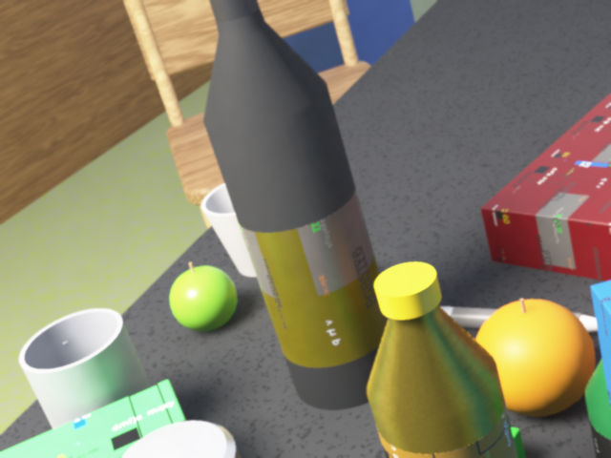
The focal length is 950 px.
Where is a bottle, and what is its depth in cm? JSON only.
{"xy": [433, 377], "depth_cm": 45.0}
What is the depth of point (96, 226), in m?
2.801
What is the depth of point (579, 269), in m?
0.770
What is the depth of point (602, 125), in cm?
88.6
